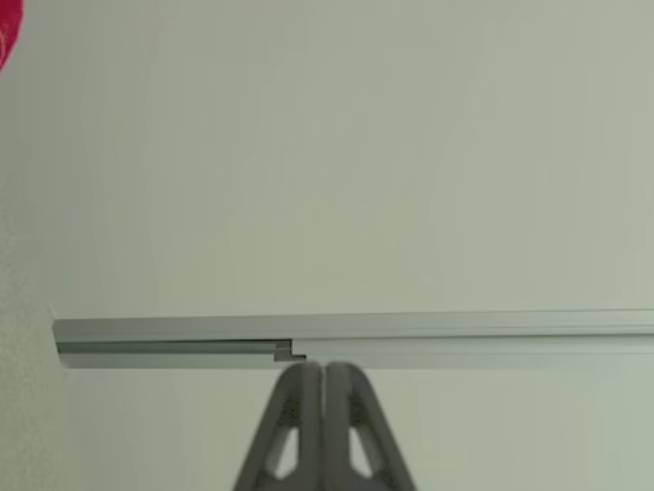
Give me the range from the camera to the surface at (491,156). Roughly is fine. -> about 69 cm
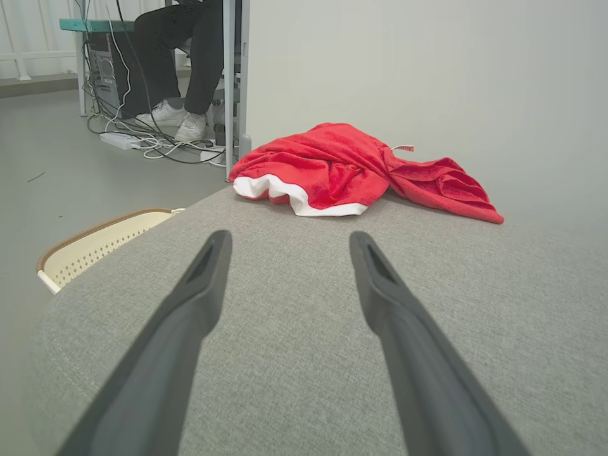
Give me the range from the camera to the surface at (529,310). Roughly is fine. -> about 26 cm
